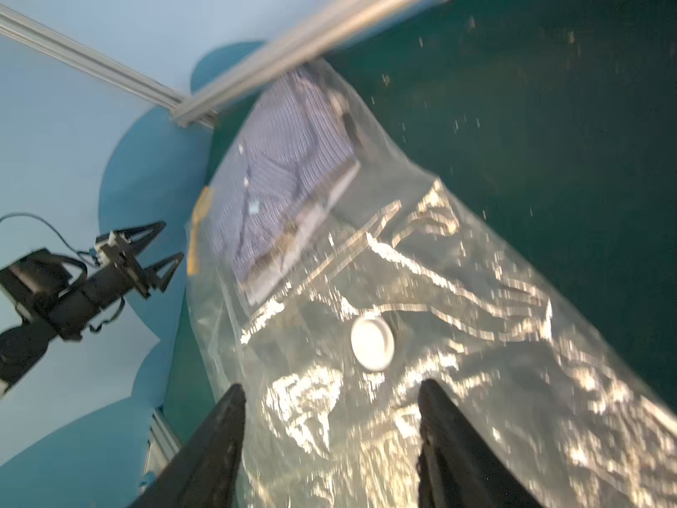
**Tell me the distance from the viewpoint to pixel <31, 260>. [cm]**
Approximately 38.1 centimeters.

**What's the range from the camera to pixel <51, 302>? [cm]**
The depth is 39.4 centimeters.

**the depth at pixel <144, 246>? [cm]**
It's roughly 45.1 centimeters from the lens.

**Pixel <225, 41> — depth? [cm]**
Close to 46.5 centimeters.

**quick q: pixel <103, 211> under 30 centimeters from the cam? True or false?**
false

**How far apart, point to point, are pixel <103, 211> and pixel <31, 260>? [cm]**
24.7 centimeters or so.

